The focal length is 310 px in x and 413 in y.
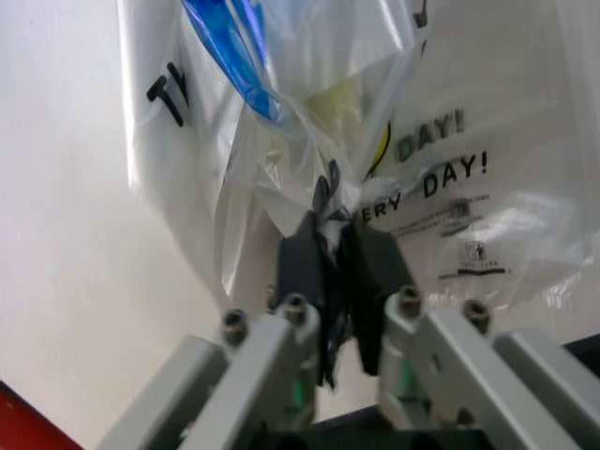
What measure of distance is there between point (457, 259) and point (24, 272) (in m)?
0.595

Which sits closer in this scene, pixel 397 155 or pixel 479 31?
pixel 479 31

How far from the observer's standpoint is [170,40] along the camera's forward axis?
0.223m

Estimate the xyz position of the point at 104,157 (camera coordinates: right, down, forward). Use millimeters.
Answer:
(-224, -61, 350)

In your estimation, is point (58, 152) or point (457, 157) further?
point (58, 152)

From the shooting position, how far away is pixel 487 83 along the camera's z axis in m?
0.196

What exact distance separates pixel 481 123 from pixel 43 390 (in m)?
0.814

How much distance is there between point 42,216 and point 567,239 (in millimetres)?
571

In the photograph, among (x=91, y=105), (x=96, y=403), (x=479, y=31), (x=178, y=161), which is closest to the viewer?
(x=479, y=31)

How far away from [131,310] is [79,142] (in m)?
0.197

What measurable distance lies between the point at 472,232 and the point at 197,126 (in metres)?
0.233

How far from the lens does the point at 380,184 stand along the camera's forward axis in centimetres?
25.9

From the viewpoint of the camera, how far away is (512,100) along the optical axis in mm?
195

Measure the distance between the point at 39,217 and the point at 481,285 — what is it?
1.755 ft

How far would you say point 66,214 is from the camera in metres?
0.398

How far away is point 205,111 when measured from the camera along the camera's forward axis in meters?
0.233

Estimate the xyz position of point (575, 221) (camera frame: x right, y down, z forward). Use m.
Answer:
(0.192, -0.003, 0.208)

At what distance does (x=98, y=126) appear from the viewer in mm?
335

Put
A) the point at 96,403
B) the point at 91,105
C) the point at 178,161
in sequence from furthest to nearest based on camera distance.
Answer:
the point at 96,403
the point at 91,105
the point at 178,161

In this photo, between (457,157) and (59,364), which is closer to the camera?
(457,157)

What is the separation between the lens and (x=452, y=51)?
19.5 centimetres

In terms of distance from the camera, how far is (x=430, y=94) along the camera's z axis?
0.213m

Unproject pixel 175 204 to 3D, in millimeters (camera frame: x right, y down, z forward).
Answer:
(-95, -13, 236)
